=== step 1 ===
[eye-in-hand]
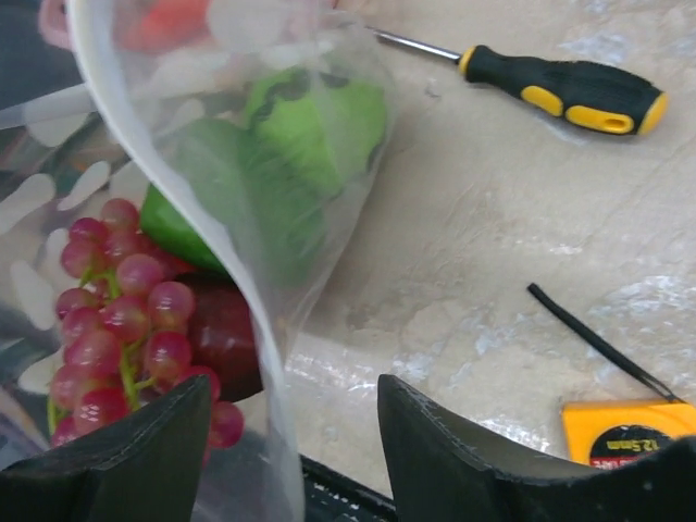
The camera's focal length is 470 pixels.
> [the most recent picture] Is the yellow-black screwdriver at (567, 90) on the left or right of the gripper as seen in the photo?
right
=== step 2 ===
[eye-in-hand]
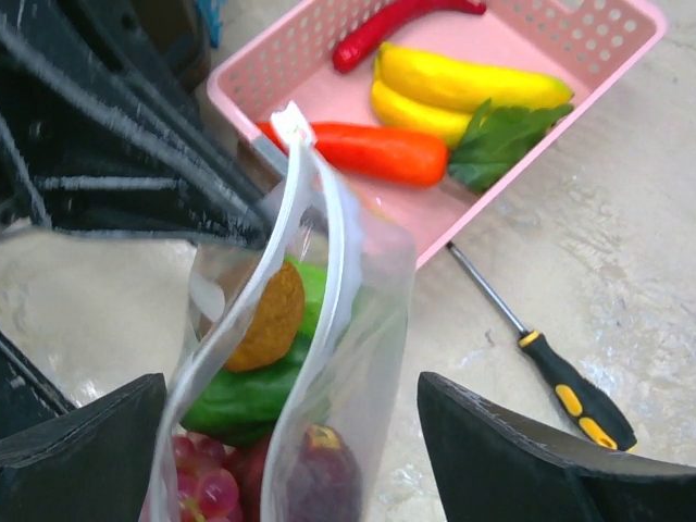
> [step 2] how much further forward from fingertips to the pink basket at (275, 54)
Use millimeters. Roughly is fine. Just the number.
319
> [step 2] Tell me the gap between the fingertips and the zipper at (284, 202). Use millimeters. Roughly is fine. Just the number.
55
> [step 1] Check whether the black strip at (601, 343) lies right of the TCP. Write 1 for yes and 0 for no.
1
